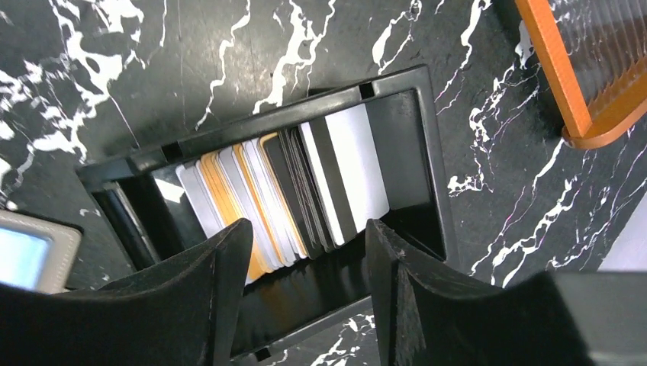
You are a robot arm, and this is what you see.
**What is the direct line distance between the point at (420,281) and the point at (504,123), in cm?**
My estimate is 25.2 centimeters.

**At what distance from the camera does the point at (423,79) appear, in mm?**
The depth is 159 millimeters.

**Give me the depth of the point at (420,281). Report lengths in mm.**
Around 75 millimeters.

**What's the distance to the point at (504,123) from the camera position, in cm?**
Roughly 27.7 centimeters from the viewpoint.

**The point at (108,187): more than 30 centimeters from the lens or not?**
no

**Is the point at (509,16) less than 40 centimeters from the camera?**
yes

